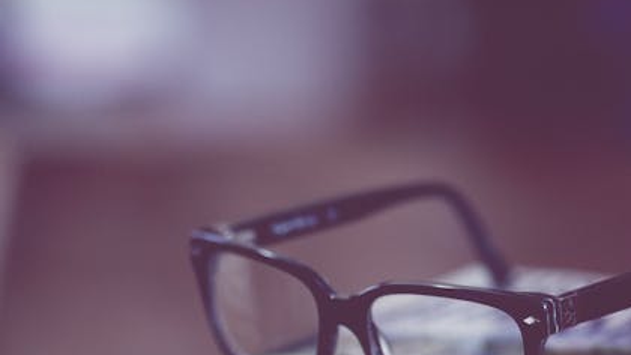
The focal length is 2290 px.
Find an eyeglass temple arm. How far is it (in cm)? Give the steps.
Position in the image: (368, 208)
Edges: (233, 226), (483, 223)
Size in pixels = sqrt((483 - 233)^2 + (226 - 223)^2) = 250 px
True size ≈ 8.8 cm
Distance = focal length * true size / size in pixels = 2290 * 8.8 / 250 = 80.6 cm
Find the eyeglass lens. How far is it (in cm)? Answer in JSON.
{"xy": [451, 354], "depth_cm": 74.1}
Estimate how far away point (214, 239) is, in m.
0.730
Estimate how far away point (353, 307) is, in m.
0.687
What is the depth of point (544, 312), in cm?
65.8
